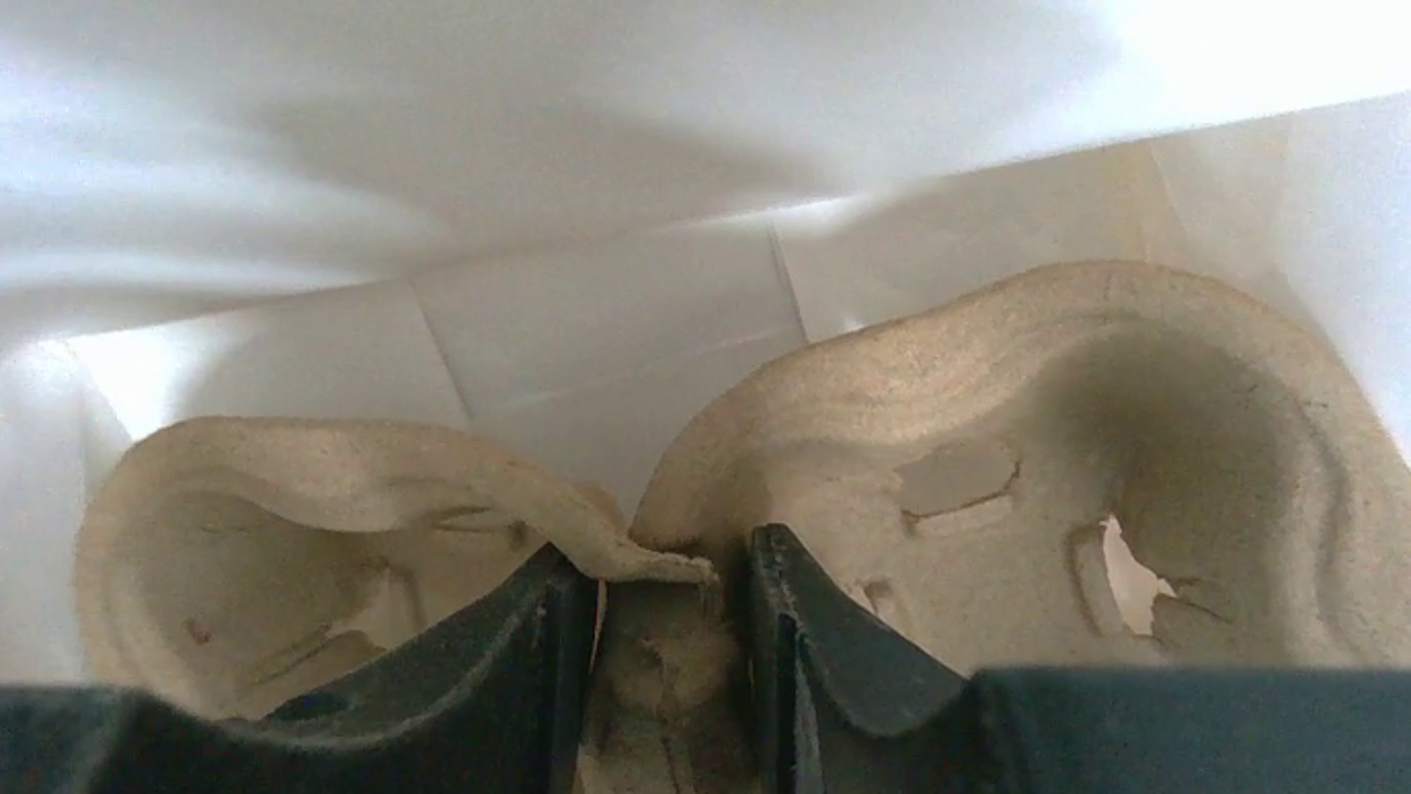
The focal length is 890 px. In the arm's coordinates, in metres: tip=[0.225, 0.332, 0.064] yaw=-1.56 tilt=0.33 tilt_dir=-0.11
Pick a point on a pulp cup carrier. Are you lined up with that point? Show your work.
Pulp cup carrier: pixel (993, 464)
Where the gripper would land: (668, 537)
Gap right in the picture ~ 0.056 m
Gap up in the picture ~ 0.008 m
Picture right, in the arm's axes = (cos(yaw), sin(yaw)) = (cos(-1.56), sin(-1.56)) = (0.011, -1.000)
Picture up, in the arm's axes = (-sin(yaw), cos(yaw)) = (1.000, 0.011)
Move = gap right * picture right + gap up * picture up = 0.056 * (0.011, -1.000) + 0.008 * (1.000, 0.011) = (0.009, -0.056) m
New position = tip + move = (0.225, 0.332) + (0.009, -0.056) = (0.234, 0.276) m
Distance to move = sqrt(0.009**2 + (-0.056)**2) = 0.057 m
Lined up (within 0.02 m)? 0.057 >= 0.02, so no
